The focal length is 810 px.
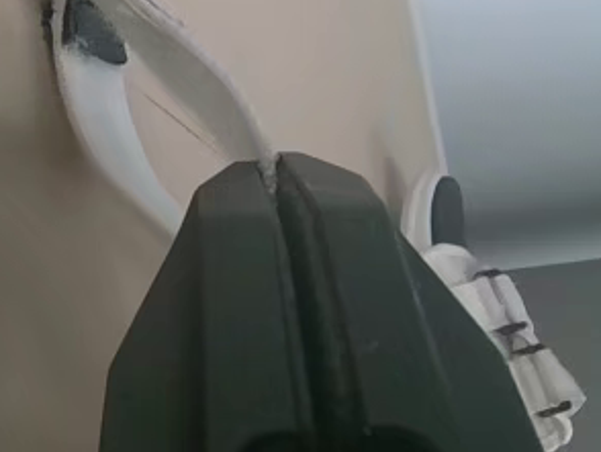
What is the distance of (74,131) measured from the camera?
5.00 inches

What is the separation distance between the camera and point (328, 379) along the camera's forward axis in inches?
2.46

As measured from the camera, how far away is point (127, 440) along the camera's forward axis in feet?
0.201

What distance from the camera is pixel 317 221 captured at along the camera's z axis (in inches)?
2.87

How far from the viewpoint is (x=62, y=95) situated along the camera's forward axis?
0.125 metres

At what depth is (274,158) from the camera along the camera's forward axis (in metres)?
0.087

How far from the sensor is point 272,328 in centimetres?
6.4

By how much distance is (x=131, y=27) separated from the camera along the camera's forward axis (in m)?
0.105

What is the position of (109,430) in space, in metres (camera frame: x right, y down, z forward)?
(-0.015, 0.016, 0.062)

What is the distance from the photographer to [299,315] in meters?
0.066
